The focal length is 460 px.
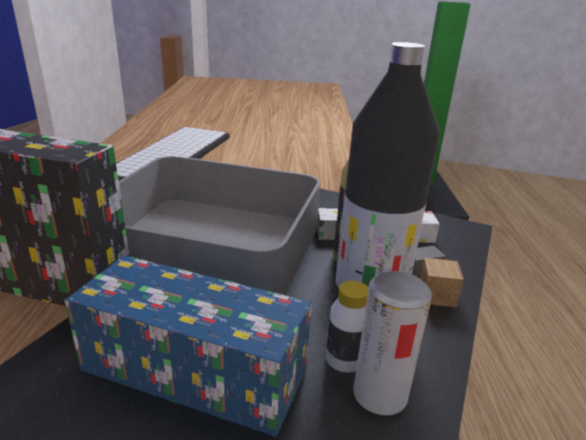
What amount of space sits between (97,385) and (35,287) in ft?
0.582

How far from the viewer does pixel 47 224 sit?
1.663ft

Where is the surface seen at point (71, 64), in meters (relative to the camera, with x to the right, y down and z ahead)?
(-0.805, -0.564, 1.696)

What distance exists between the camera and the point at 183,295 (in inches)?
17.38

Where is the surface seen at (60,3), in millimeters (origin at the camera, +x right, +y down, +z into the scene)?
(-796, -738, 1601)

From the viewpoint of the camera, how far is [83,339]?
445mm

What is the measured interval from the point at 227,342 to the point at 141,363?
0.101 m

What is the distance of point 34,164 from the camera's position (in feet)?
1.557

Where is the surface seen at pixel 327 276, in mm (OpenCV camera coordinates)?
(48, 79, 642)

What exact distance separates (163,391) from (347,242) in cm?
24.2

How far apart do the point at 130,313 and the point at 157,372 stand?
0.203 ft

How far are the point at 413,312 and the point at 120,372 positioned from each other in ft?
0.932

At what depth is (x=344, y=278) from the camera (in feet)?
1.748

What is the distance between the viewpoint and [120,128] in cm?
121.2

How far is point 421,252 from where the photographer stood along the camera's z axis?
65.7cm

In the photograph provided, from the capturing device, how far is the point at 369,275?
509mm

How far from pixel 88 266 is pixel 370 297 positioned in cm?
32.0

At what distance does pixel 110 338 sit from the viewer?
430mm
